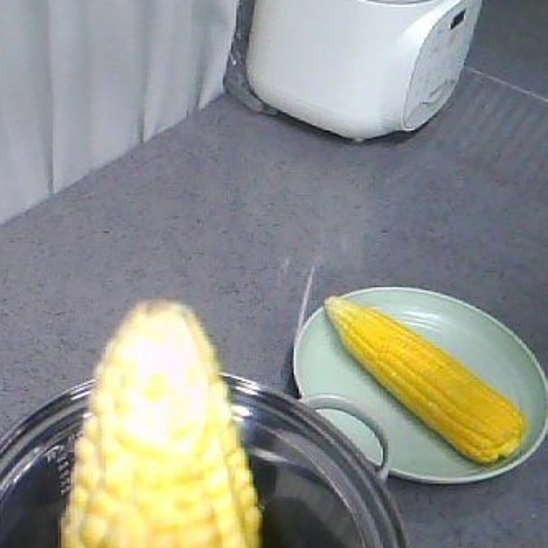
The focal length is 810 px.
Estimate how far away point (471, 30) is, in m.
0.866
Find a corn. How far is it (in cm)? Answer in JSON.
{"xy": [429, 380], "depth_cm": 61.2}
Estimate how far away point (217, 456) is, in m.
0.112
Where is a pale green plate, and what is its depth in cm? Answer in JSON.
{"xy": [469, 334], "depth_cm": 68.4}
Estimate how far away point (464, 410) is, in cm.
59.7
